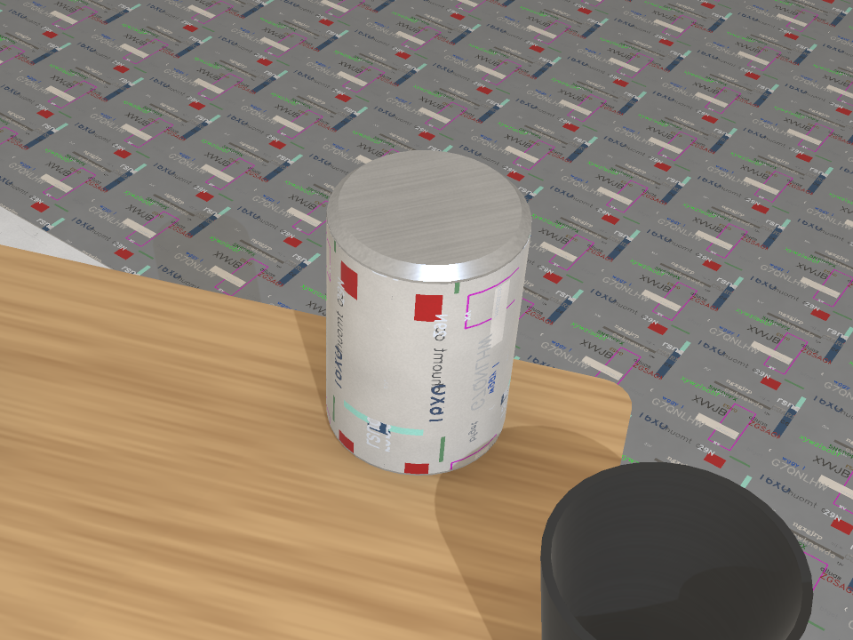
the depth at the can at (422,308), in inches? Approximately 18.0 inches.
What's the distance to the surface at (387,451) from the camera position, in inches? Somewhere near 20.1 inches.
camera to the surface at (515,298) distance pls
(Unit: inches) About 18.9 inches.
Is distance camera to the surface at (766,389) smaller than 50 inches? No
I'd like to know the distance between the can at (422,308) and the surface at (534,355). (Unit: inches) It's about 56.6 inches.
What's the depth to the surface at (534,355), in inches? Somewhere near 74.2 inches.
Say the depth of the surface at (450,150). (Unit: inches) About 87.9 inches from the camera.
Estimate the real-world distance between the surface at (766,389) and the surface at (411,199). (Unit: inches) The distance is about 58.0 inches.
